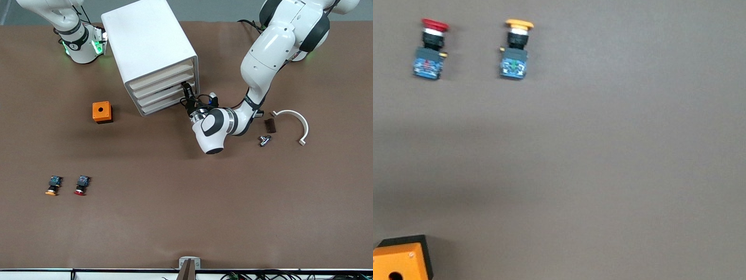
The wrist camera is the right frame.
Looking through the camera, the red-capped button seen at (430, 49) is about 497 millimetres away.
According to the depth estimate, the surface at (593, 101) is 558 millimetres from the camera.
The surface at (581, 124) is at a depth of 561 millimetres.
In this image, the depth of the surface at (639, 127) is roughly 572 millimetres.
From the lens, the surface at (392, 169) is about 540 millimetres away.
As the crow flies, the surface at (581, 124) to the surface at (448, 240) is 281 millimetres.
